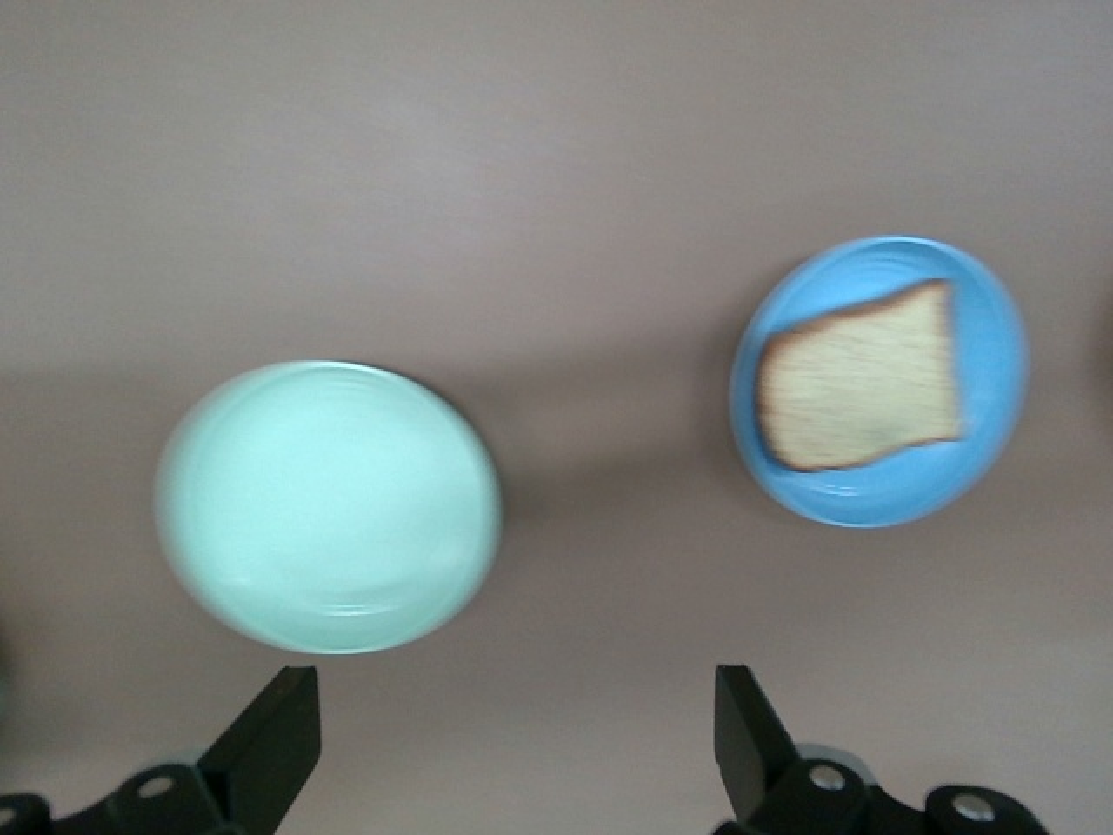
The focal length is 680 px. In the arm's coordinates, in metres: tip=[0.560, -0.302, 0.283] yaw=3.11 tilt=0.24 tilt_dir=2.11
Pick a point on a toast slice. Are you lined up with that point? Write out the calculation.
Toast slice: pixel (856, 383)
Where the gripper would land: (486, 395)
Offset right in the image ≈ 0.246 m
Offset up in the image ≈ 0.001 m
Image right, in the arm's axes = (cos(yaw), sin(yaw)) = (cos(3.11), sin(3.11)) = (-1.000, 0.032)
Image up, in the arm's axes = (-sin(yaw), cos(yaw)) = (-0.032, -1.000)
Move = offset right · image right + offset up · image up = 0.246 · (-1.000, 0.032) + 0.001 · (-0.032, -1.000) = (-0.246, 0.007) m
New position = tip + move = (0.560, -0.302) + (-0.246, 0.007) = (0.314, -0.295) m
Distance to move = √((-0.246)² + 0.007²) = 0.246 m
Lined up (within 0.02 m)? 0.246 ≥ 0.02, so no
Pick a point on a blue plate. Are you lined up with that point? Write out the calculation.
Blue plate: pixel (906, 486)
Where the gripper would land: (486, 395)
Offset right in the image ≈ 0.294 m
Offset up in the image ≈ -0.077 m
Image right, in the arm's axes = (cos(yaw), sin(yaw)) = (cos(3.11), sin(3.11)) = (-1.000, 0.032)
Image up, in the arm's axes = (-sin(yaw), cos(yaw)) = (-0.032, -1.000)
Move = offset right · image right + offset up · image up = 0.294 · (-1.000, 0.032) + (-0.077) · (-0.032, -1.000) = (-0.292, 0.086) m
New position = tip + move = (0.560, -0.302) + (-0.292, 0.086) = (0.268, -0.216) m
Distance to move = √((-0.292)² + 0.086²) = 0.304 m
Lined up (within 0.02 m)? 0.304 ≥ 0.02, so no
